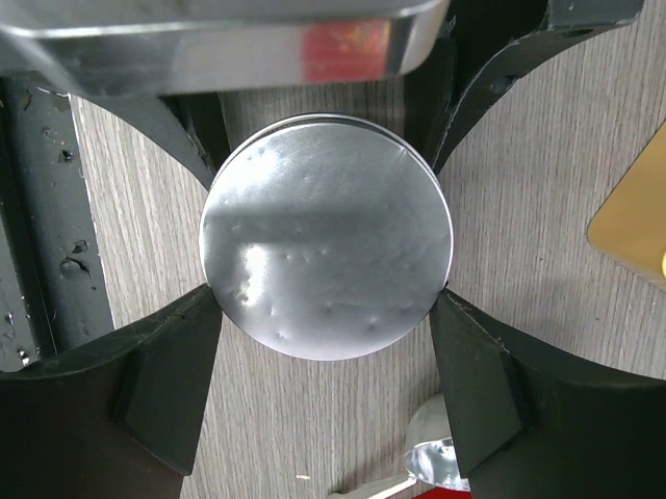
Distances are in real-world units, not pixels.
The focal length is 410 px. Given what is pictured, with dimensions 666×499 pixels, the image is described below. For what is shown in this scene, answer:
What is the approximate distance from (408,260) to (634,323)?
0.585ft

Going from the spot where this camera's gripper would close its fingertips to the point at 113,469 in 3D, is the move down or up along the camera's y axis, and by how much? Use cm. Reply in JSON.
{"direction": "down", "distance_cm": 2.4}

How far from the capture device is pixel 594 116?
7.62 inches

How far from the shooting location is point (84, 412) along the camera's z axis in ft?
0.215

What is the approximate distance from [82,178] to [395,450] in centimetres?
22.8

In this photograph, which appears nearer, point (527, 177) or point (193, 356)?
point (193, 356)

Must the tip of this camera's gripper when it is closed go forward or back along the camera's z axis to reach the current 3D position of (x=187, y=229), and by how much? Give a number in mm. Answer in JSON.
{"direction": "forward", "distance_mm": 52}

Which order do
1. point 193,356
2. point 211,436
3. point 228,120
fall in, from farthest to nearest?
point 211,436
point 228,120
point 193,356

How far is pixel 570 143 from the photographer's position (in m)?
0.197

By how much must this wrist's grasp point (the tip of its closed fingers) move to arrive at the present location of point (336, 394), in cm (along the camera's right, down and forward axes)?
(0.4, 6.5, 8.3)

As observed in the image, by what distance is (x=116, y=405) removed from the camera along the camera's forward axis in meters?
0.075

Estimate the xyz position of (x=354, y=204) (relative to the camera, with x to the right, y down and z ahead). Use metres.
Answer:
(0.006, -0.014, 0.125)

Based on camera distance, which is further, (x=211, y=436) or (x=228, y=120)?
(x=211, y=436)

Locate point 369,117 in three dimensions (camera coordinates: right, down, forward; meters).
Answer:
(0.016, -0.061, 0.190)

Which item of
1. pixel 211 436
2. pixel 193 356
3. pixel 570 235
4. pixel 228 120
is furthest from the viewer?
pixel 211 436

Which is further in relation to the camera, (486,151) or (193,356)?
(486,151)

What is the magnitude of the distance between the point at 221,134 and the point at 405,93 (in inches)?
3.34

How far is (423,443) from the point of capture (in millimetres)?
196

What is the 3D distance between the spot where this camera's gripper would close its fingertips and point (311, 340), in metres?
0.018

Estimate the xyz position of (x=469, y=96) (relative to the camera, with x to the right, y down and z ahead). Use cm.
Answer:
(4.1, -4.6, 12.2)

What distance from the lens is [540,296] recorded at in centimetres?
22.0

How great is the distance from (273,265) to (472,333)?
0.207ft

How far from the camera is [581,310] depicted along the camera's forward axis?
8.79 inches

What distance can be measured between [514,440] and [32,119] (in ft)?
0.797

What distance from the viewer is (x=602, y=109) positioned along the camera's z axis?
19.3 centimetres

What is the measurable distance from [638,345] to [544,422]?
0.216m

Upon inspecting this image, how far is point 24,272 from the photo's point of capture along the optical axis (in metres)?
0.209
